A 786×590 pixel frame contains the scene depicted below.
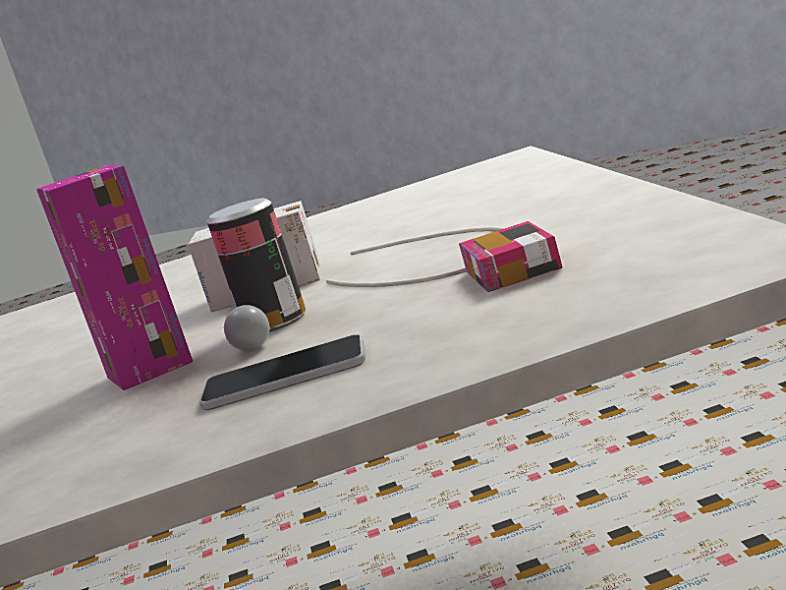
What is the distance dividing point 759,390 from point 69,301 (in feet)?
4.208

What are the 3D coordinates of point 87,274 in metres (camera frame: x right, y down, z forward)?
(-0.279, -0.018, 1.039)

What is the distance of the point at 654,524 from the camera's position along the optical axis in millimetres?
1787

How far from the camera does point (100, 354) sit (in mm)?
1107

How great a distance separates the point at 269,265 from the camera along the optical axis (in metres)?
1.100

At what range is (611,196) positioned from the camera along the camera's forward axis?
49.14 inches

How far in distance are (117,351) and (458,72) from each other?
3.989 meters

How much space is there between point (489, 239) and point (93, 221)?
0.369 m

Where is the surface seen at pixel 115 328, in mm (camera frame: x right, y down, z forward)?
(-258, 32, 1056)

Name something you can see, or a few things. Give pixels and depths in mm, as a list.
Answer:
- phone [283,372]: 949 mm

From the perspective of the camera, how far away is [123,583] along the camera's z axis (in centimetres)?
213.7

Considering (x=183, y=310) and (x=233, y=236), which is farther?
(x=183, y=310)

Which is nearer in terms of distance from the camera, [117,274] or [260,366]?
[260,366]

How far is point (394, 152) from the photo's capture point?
5204 mm

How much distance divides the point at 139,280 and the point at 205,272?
0.199 metres

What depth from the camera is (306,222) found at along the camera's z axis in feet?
4.245

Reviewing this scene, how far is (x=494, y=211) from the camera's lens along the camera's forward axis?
1343 mm

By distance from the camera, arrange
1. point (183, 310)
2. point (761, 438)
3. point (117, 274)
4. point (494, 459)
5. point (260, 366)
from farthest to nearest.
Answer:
point (494, 459) → point (761, 438) → point (183, 310) → point (117, 274) → point (260, 366)
